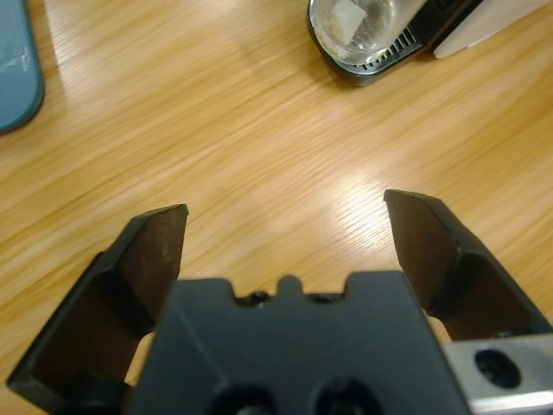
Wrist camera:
depth of the point at (109, 218) = 20 cm
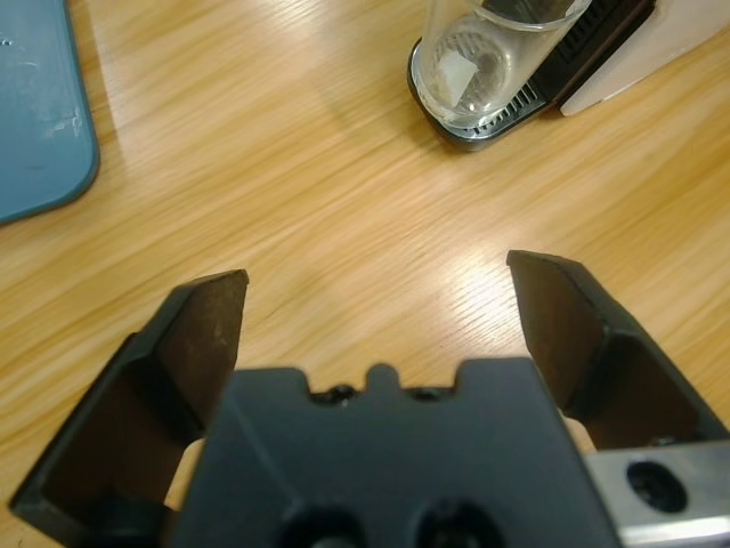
depth of the coffee at (467, 83) = 19 cm
